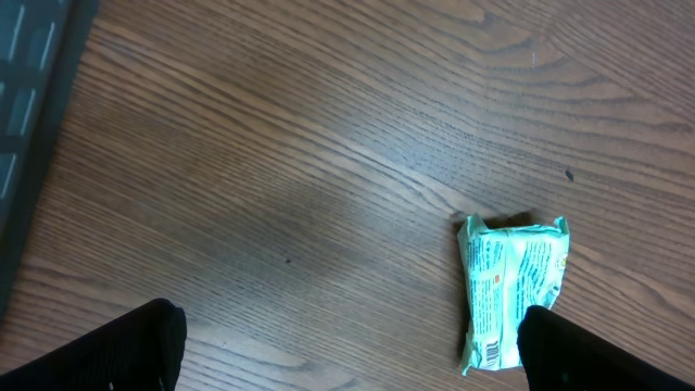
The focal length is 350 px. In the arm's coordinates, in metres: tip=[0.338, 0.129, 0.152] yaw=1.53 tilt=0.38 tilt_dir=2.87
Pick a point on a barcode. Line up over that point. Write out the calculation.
Barcode: at (493, 347)
Where the gripper would land: (326, 223)
Gap right in the picture ≈ 0.119 m
Gap up in the picture ≈ -0.085 m
Picture right, in the arm's axes = (cos(yaw), sin(yaw)) = (cos(1.53), sin(1.53)) = (0.041, 0.999)
Picture up, in the arm's axes = (-sin(yaw), cos(yaw)) = (-0.999, 0.041)
Move = gap right * picture right + gap up * picture up = 0.119 * (0.041, 0.999) + (-0.085) * (-0.999, 0.041) = (0.090, 0.115) m
Goal = tip + move = (0.338, 0.129) + (0.090, 0.115) = (0.428, 0.244) m
Distance to move = sqrt(0.090^2 + 0.115^2) = 0.146 m
Lined up already (within 0.02 m)? 0.146 >= 0.02, so no
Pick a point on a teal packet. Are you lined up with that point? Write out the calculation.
Teal packet: at (515, 256)
Where the gripper would land: (326, 223)
Gap right in the picture ≈ 0.126 m
Gap up in the picture ≈ -0.018 m
Picture right, in the arm's axes = (cos(yaw), sin(yaw)) = (cos(1.53), sin(1.53)) = (0.041, 0.999)
Picture up, in the arm's axes = (-sin(yaw), cos(yaw)) = (-0.999, 0.041)
Move = gap right * picture right + gap up * picture up = 0.126 * (0.041, 0.999) + (-0.018) * (-0.999, 0.041) = (0.023, 0.125) m
Goal = tip + move = (0.338, 0.129) + (0.023, 0.125) = (0.361, 0.254) m
Distance to move = sqrt(0.023^2 + 0.125^2) = 0.127 m
Lined up (within 0.02 m)? 0.127 >= 0.02, so no
